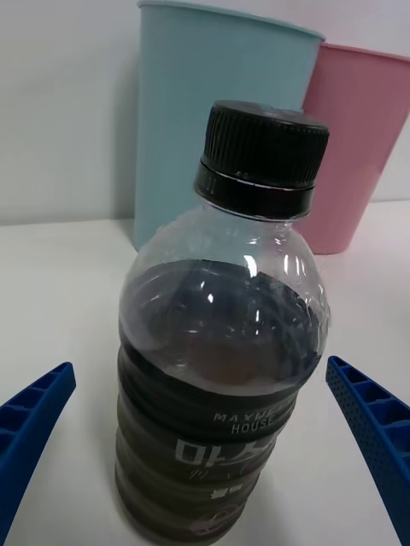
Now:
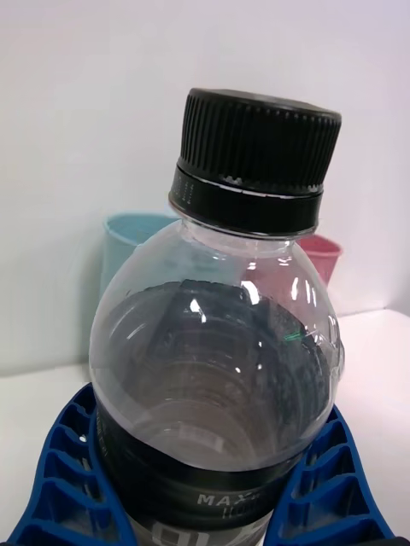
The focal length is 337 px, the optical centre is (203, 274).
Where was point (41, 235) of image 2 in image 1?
[63, 36]
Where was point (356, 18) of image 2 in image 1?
out of view
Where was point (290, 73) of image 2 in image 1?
out of view
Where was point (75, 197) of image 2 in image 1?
out of view
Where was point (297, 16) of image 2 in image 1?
out of view
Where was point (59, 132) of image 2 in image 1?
out of view
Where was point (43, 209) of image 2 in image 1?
out of view
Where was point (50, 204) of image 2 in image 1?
out of view
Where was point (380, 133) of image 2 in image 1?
out of view
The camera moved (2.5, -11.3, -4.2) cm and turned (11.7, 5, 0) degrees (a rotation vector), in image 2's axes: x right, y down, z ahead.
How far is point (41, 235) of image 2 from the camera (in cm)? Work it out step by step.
Match in image 1: (63, 36)
Lens distortion: small
With the camera's turn undone = (63, 36) rotated by (-11.7, -5, 0) degrees = (45, 121)
Disparity in y = 121 - 235 = -114 px
Pixels from centre = 121 - 274 = -153 px
Depth = (focal length · move down - pixels from centre · move ahead) / disparity = (337 · (-11.3) - (-153) · (-4.2)) / (-114) = (-3808.1 - 642.6) / (-114) = -4450.7 / (-114) = 39.0 cm
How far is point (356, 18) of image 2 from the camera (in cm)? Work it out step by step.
Match in image 1: out of view, so can't triangulate
Depth by eye ≈ 48.3 cm
